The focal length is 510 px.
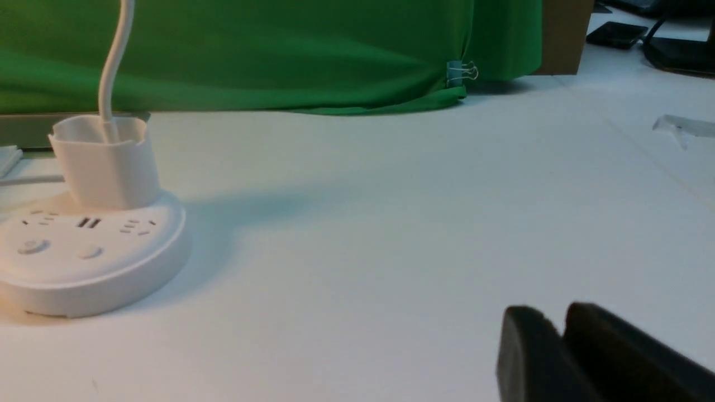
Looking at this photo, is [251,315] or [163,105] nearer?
[251,315]

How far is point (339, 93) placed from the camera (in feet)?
2.163

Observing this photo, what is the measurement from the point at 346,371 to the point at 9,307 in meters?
0.235

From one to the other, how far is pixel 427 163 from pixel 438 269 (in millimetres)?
180

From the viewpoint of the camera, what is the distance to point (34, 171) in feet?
1.653

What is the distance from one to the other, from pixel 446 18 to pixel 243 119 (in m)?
0.284

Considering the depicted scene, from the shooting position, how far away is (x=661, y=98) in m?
0.719

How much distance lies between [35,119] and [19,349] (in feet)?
1.292

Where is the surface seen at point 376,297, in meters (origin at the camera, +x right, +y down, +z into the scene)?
(0.006, 0.063, 0.362)

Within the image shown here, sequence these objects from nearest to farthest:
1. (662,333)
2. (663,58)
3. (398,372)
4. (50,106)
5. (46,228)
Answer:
(398,372) < (662,333) < (46,228) < (50,106) < (663,58)

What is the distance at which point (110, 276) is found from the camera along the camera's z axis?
332mm

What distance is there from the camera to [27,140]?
560mm

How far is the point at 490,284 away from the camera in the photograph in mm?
377

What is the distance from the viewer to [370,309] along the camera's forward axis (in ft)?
1.155

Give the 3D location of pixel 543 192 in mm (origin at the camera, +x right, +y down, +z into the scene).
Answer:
(171, -17, 494)

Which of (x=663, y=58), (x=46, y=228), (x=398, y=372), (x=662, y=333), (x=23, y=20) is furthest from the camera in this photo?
(x=663, y=58)

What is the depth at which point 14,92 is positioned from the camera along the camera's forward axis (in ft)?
1.984

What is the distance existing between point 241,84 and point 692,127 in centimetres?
57.1

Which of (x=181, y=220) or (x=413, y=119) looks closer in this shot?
(x=181, y=220)

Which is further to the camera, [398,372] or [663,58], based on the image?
[663,58]

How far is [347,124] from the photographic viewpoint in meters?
0.630

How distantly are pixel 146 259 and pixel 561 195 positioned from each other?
0.369m

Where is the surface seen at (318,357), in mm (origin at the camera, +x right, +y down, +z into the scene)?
(-31, 91, 315)
